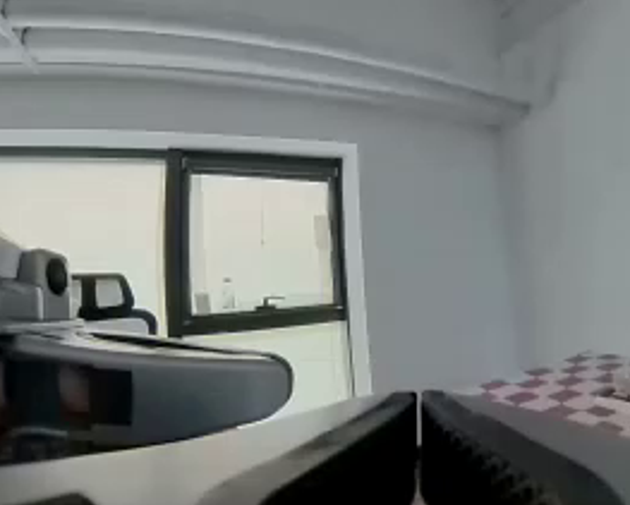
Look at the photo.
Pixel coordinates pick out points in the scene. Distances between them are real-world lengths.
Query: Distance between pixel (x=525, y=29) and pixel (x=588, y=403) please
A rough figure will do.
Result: 2.3 meters.
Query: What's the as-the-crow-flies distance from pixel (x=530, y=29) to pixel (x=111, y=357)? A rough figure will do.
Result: 2.6 meters.
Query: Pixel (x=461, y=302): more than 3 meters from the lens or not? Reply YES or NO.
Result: NO.
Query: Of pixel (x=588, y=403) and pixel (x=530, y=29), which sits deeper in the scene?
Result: Pixel (x=530, y=29).
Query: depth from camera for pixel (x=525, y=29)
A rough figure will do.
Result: 1.8 meters.
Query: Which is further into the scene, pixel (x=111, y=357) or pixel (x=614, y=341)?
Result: Pixel (x=614, y=341).
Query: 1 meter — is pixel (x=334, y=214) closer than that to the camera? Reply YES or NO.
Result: NO.
